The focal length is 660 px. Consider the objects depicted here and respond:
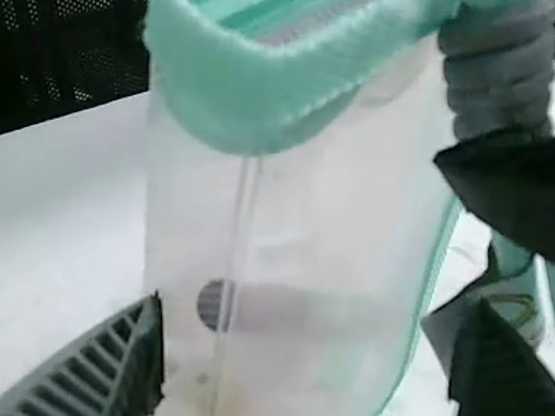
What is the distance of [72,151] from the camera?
0.427m

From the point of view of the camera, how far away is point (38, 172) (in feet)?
1.345

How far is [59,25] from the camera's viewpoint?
491mm

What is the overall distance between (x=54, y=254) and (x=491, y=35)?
29.6cm

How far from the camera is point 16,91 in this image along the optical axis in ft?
1.707

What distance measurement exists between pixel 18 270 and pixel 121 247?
0.057 metres

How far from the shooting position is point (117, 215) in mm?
379

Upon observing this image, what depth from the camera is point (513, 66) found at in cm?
11.1

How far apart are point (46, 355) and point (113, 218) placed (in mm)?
96

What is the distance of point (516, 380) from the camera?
104mm

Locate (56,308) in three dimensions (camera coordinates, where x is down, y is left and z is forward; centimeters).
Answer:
(5.1, 11.2, 32.7)

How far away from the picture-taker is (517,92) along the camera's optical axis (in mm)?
112

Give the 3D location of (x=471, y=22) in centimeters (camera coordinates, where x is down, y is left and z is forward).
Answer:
(-3.1, -3.2, 11.1)

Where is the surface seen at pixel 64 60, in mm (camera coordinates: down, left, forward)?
(-120, 172, 518)

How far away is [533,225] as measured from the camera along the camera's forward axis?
3.90 inches
